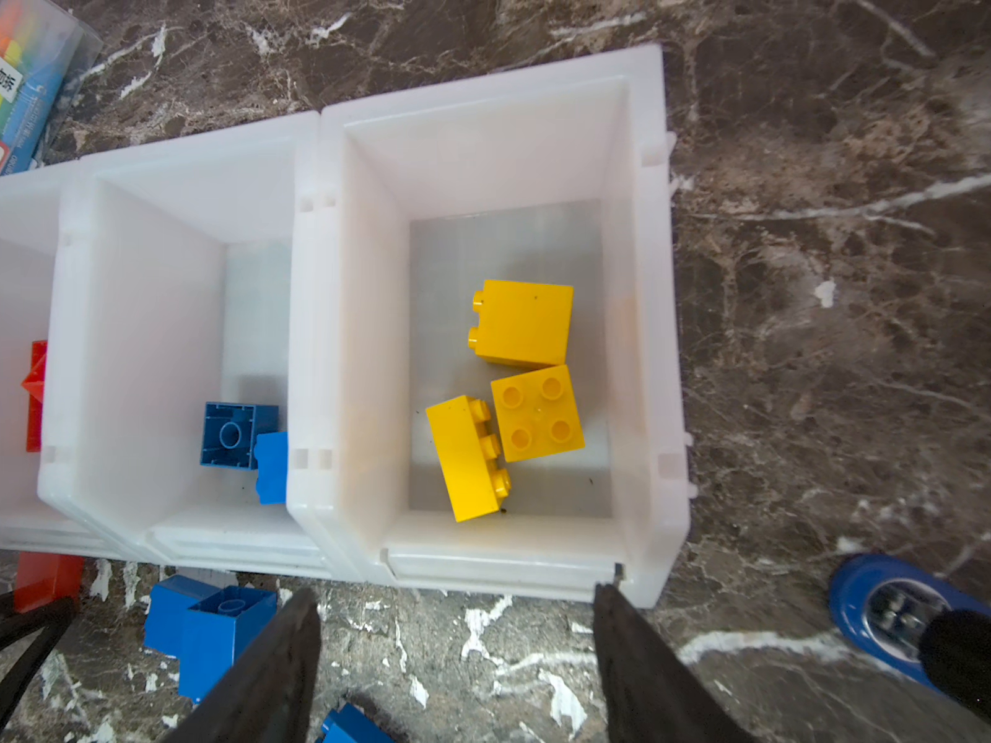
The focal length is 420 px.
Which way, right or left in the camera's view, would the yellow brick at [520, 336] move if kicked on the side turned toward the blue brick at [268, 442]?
Right
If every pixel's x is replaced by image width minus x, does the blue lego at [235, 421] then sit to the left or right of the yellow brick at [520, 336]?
Right
